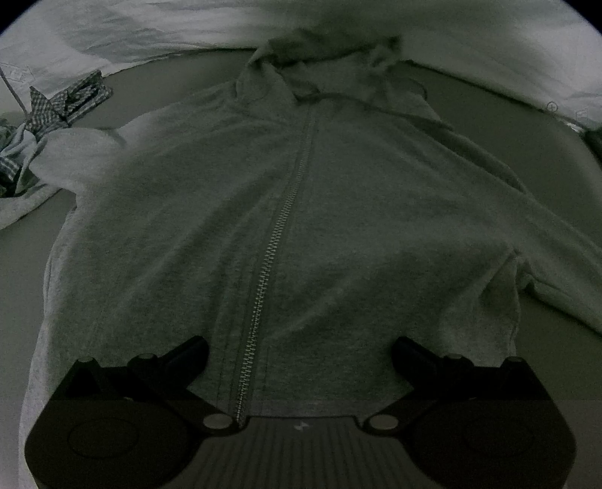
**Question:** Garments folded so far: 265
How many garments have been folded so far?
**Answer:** So far, 265 garments have been folded.

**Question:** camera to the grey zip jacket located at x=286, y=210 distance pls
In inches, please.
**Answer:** 7.3

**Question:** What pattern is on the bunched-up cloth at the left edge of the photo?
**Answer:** Checkered

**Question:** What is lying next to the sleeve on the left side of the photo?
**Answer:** A bunched-up patterned cloth is next to the sleeve on the left.

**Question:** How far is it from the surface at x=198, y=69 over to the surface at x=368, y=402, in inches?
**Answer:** 18.8

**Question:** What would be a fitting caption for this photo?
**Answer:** A zip-up garment lies spread out flat in front of a dark two-fingered gripper.

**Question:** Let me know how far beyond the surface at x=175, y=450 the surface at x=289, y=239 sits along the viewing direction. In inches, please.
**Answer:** 5.0

